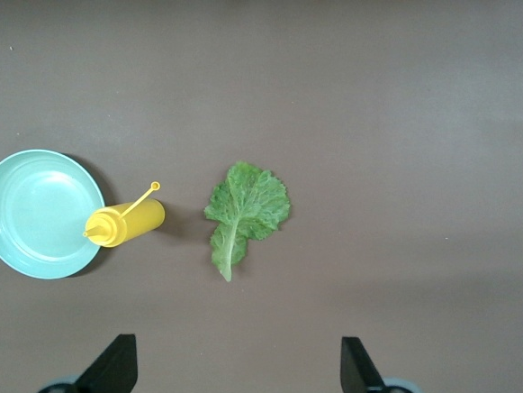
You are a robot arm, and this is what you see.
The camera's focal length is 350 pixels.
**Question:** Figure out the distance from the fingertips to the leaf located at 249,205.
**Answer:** The leaf located at 249,205 sits 36 cm from the gripper's fingertips.

